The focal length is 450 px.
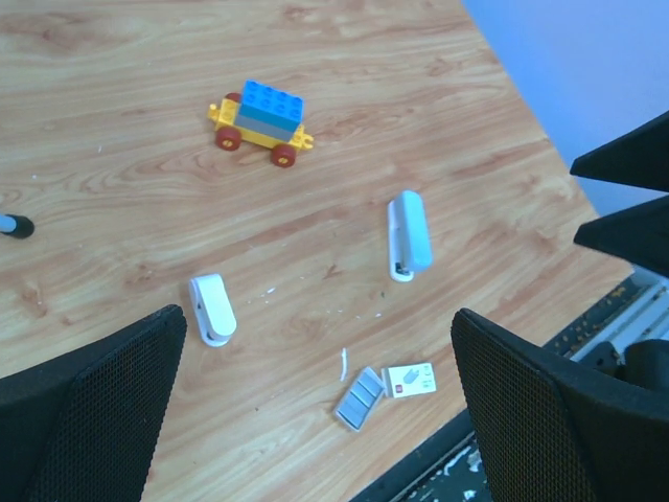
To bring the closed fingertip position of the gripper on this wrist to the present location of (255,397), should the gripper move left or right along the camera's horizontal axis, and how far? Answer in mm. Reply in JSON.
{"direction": "left", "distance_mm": 68}

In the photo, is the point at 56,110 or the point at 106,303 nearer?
the point at 106,303

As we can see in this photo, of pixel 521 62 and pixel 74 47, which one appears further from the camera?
pixel 521 62

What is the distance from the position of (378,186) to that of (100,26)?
0.365 m

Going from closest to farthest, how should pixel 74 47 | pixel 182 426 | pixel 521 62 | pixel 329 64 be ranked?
pixel 182 426 → pixel 74 47 → pixel 329 64 → pixel 521 62

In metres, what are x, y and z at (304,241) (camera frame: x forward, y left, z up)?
(0.499, 0.034, 0.011)

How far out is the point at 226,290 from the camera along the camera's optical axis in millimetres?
441

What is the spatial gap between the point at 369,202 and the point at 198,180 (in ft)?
0.679

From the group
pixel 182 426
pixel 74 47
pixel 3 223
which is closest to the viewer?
pixel 3 223

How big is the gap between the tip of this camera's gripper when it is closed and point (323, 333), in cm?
32.7

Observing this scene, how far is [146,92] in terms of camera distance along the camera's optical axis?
1.580ft

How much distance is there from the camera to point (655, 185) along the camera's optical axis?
319mm

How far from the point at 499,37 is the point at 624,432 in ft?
3.024

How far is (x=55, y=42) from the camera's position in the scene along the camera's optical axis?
456 millimetres

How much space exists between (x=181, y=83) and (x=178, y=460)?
0.392 meters

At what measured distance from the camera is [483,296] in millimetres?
583

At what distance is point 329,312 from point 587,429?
411 mm

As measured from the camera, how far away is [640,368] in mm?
495

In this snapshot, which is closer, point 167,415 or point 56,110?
point 167,415

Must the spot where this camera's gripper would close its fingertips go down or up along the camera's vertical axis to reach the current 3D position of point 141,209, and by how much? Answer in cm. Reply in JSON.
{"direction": "up", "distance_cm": 6.0}

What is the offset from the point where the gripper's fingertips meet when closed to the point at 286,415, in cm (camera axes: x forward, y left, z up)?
(27.3, 3.9, -13.5)

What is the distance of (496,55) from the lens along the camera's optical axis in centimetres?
80.5

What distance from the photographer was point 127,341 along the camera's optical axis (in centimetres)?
10.4

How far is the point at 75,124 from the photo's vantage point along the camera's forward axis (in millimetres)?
434

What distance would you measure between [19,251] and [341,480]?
354mm

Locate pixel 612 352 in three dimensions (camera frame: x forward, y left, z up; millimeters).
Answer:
(641, -389, -143)

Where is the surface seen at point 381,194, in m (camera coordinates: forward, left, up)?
(0.572, -0.058, 0.071)
